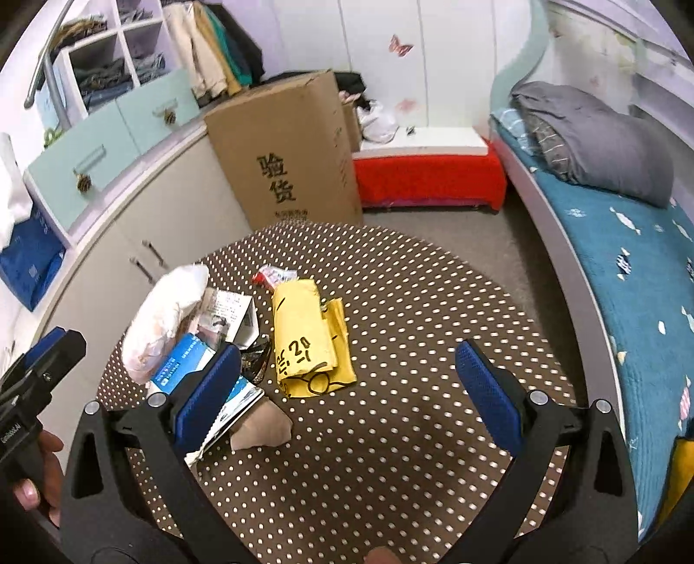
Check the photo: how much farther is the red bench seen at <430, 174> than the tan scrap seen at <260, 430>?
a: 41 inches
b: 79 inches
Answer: a: 41 inches
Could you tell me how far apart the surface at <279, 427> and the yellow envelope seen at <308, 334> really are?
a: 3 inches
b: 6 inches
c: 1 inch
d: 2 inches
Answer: a: 3 inches
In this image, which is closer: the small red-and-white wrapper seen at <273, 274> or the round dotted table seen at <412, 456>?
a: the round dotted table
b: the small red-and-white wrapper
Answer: a: the round dotted table
